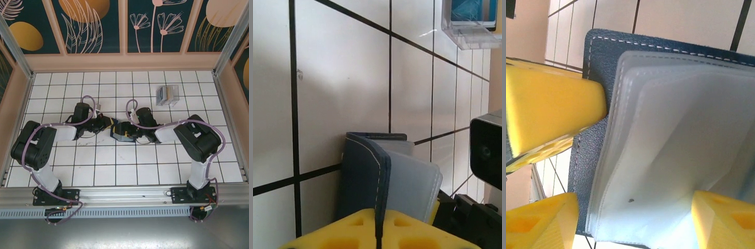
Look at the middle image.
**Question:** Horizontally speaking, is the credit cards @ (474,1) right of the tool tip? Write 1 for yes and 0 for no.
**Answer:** 1

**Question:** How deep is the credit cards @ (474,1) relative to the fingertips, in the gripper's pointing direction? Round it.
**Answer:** 27 centimeters ahead.

